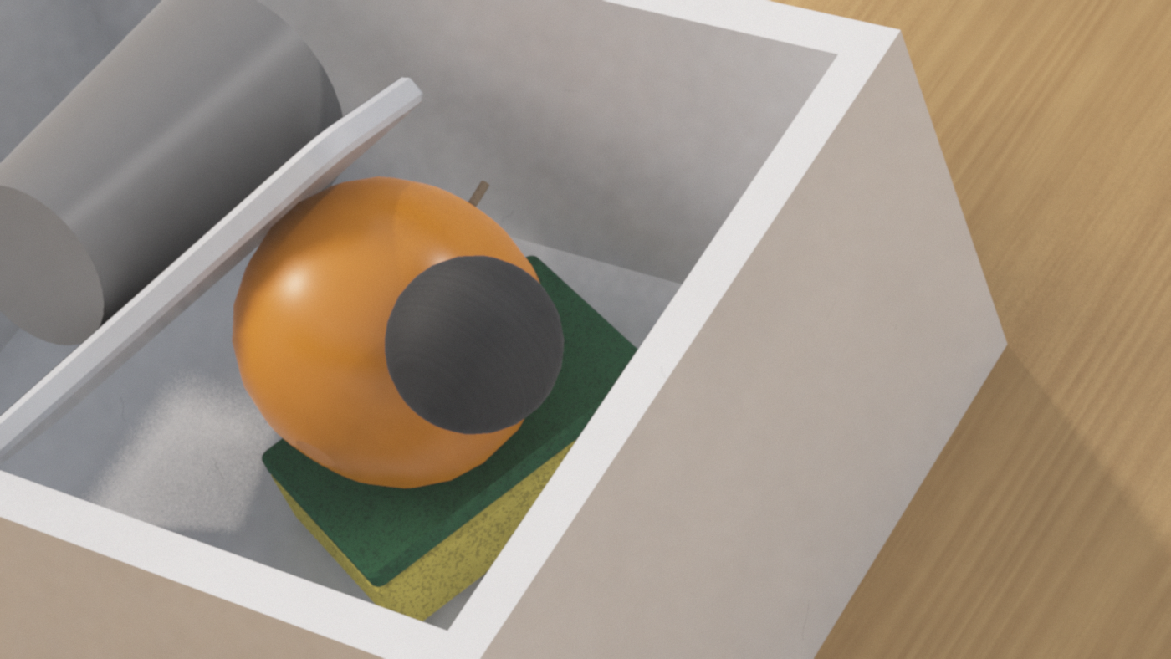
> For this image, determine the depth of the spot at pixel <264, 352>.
The depth is 874 millimetres.
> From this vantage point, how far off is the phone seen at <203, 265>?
875 millimetres from the camera.
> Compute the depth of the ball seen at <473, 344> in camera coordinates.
Close to 821 millimetres.
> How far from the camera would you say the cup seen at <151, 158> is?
Somewhere near 899 millimetres.
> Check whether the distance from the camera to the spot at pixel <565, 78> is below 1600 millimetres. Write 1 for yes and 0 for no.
1
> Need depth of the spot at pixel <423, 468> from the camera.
The spot at pixel <423, 468> sits about 882 millimetres away.
